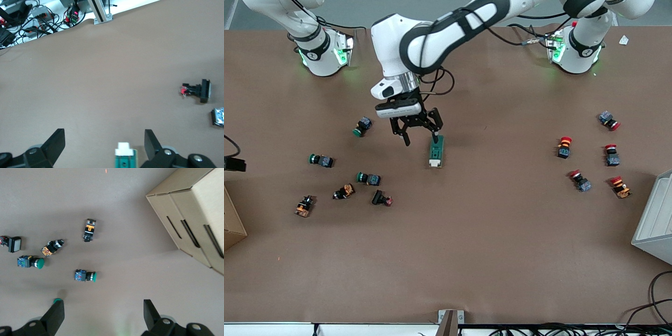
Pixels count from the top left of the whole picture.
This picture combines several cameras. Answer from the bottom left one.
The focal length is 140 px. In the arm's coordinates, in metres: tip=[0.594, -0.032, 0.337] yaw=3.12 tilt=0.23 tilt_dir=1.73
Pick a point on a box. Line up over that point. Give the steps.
Box: pixel (196, 213)
Going straight down, the gripper lands at: (104, 238)
Gap right in the image ≈ 0.171 m
Gap up in the image ≈ 0.095 m
Image right, in the arm's axes = (cos(yaw), sin(yaw)) = (cos(3.12), sin(3.12)) = (-1.000, 0.022)
Image up, in the arm's axes = (-sin(yaw), cos(yaw)) = (-0.022, -1.000)
Move = gap right × image right + gap up × image up = 0.171 × (-1.000, 0.022) + 0.095 × (-0.022, -1.000) = (-0.173, -0.091) m
Goal = tip + move = (0.594, -0.032) + (-0.173, -0.091) = (0.421, -0.123) m
Distance to move = √((-0.173)² + (-0.091)²) = 0.195 m
Lined up before the move (within 0.02 m)? 0.195 ≥ 0.02, so no
